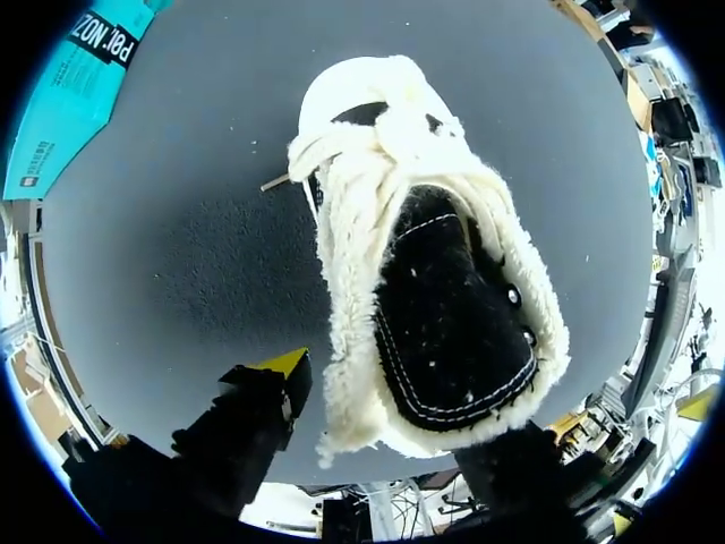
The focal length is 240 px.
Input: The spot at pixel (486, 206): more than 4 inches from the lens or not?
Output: Nope
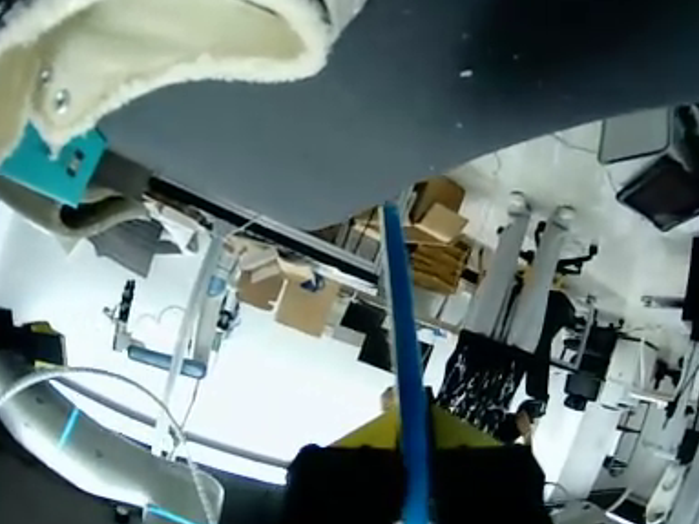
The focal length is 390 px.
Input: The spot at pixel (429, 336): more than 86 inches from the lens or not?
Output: Yep
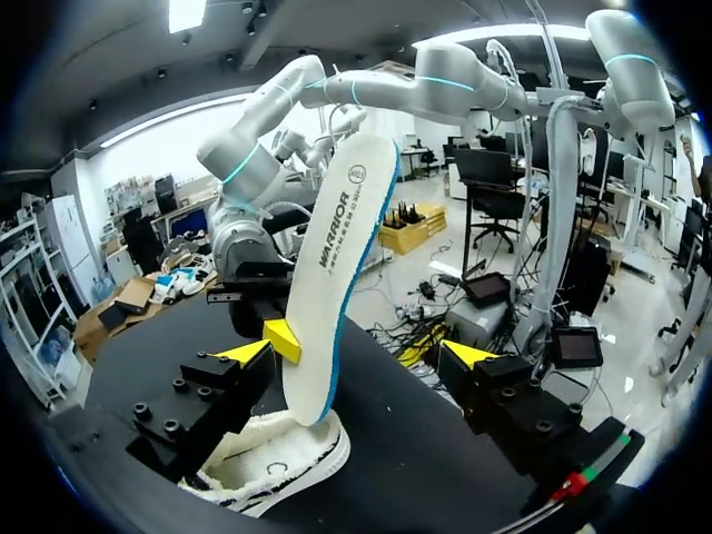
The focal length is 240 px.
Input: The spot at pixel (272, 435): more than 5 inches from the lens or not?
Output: Yep
